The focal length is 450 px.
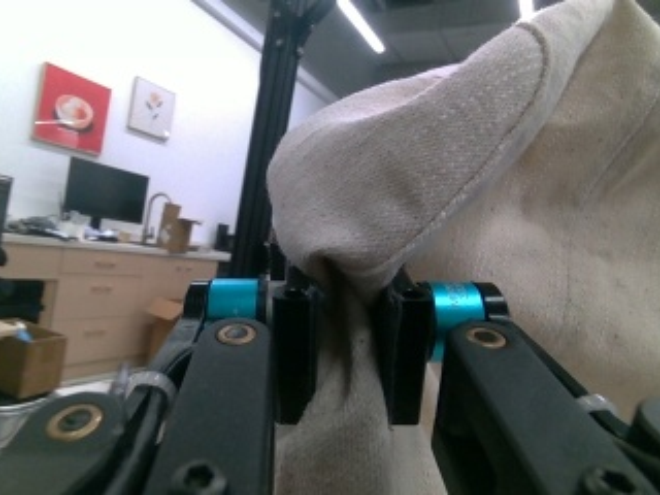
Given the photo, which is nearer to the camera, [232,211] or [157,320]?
[157,320]

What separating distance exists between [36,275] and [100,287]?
420 mm

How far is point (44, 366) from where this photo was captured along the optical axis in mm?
1345

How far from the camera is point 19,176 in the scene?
276.0 centimetres

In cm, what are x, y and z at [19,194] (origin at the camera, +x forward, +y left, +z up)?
(277.1, 205.0, 34.8)

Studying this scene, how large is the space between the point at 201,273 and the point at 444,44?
3835 millimetres

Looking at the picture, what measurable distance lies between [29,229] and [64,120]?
100.4 cm

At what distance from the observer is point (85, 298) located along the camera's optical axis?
261.3cm

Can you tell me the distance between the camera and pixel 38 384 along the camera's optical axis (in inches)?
52.69

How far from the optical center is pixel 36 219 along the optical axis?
8.220 ft

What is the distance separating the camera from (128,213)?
3.299 meters

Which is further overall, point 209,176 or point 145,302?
point 209,176

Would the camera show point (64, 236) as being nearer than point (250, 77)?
Yes

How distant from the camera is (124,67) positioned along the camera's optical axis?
3.327 m

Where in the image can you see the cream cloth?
(578, 236)

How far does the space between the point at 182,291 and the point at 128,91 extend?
1635mm

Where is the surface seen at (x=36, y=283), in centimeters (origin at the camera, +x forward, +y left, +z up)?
(232.9, 162.4, -20.0)

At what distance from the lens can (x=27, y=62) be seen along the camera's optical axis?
2.714 metres
